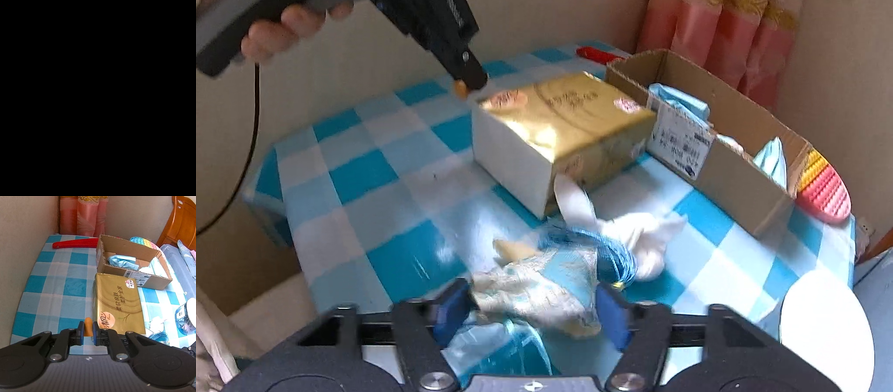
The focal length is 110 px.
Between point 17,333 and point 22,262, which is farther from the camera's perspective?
point 22,262

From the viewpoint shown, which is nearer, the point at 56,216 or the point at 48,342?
the point at 48,342

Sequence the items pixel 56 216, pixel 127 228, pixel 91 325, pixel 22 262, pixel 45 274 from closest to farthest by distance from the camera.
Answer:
pixel 91 325
pixel 22 262
pixel 45 274
pixel 56 216
pixel 127 228

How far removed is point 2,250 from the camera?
0.136 m

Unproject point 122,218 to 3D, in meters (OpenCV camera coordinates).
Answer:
(0.256, -0.747, 0.912)

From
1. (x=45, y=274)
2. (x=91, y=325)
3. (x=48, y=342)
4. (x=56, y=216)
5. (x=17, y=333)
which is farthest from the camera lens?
(x=56, y=216)

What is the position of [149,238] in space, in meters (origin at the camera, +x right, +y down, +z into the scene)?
(0.612, -0.636, 1.091)

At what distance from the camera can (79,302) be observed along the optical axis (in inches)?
10.35

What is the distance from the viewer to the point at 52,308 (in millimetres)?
241

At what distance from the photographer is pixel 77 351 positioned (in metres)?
0.202

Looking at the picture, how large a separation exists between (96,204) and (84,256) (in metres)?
0.253

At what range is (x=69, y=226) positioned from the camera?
501mm

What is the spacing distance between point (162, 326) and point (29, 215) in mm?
440

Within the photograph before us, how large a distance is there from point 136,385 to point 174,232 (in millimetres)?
1245

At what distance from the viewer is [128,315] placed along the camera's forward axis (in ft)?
0.646

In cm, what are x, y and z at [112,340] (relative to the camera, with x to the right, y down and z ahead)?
(1.1, 3.5, 8.1)

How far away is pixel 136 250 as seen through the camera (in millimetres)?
359

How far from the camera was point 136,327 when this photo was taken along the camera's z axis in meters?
0.189

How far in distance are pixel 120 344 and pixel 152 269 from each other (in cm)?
33.0

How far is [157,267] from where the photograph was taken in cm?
31.9

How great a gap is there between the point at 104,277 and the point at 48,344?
183 millimetres

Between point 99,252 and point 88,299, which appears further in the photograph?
point 99,252

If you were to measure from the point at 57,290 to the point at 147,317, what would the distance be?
244 millimetres
